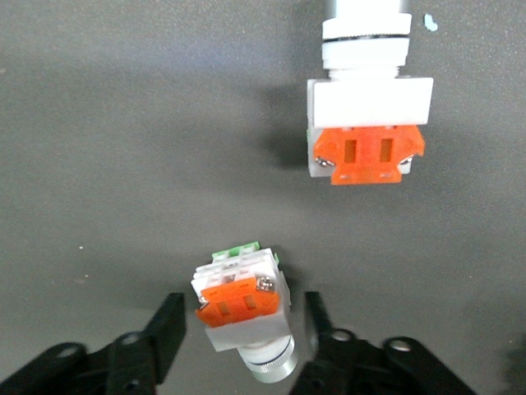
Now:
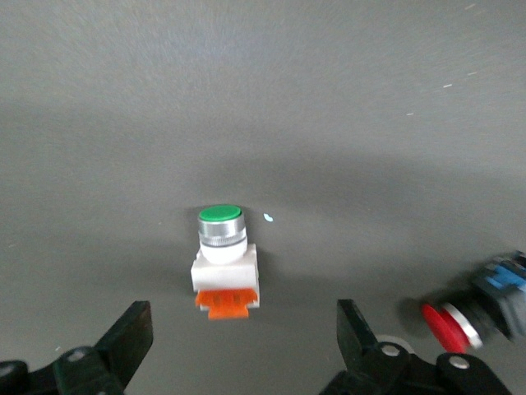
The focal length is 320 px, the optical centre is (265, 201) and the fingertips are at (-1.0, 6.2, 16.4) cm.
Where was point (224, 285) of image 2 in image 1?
[367, 118]
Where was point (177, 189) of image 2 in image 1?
out of view
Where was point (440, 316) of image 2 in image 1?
out of view
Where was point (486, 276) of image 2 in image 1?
out of view
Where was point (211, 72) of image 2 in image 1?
out of view
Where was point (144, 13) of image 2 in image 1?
out of view
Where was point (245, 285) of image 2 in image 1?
[405, 121]
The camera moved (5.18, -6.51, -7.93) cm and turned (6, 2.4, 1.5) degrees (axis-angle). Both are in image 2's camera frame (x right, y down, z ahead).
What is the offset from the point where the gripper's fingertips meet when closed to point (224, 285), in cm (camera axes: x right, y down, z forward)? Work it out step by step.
Same point in image 1: (367, 118)
Lens distortion: small
Corrected for the turn = (367, 118) rotated by (-6, -2.4, -1.5) degrees = (349, 151)
Disparity in y = 151 - 285 = -134 px
Pixels from centre = 151 - 201 = -50 px
Depth = (focal length * move down - pixels from centre * move ahead) / disparity = (320 * (-6.51) - (-50) * (-7.93)) / (-134) = (-2083.2 - 396.5) / (-134) = -2479.7 / (-134) = 18.5 cm
Right of the camera = (x - centre x) * depth / focal length = (224 - 265) * 18.5 / 320 = -2.4 cm
Down from the camera = (y - centre y) * depth / focal length = (285 - 201) * 18.5 / 320 = 4.9 cm
Offset = (right, down, depth) - fingertips = (-2.4, 4.9, 18.5) - (-1.0, 6.2, 16.4) = (-1.4, -1.3, 2.1) cm
Would the fingertips close on that exact spot? no
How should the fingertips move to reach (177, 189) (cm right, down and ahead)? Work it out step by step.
Same point in image 1: out of view, so can't triangulate
Depth ≈ 19.7 cm
Right of the camera = (x - centre x) * depth / focal length = (177 - 265) * 19.7 / 320 = -5.4 cm
Down from the camera = (y - centre y) * depth / focal length = (189 - 201) * 19.7 / 320 = -0.7 cm
Offset = (right, down, depth) - fingertips = (-5.4, -0.7, 19.7) - (-1.0, 6.2, 16.4) = (-4.4, -6.9, 3.3) cm
Would the fingertips close on that exact spot? no
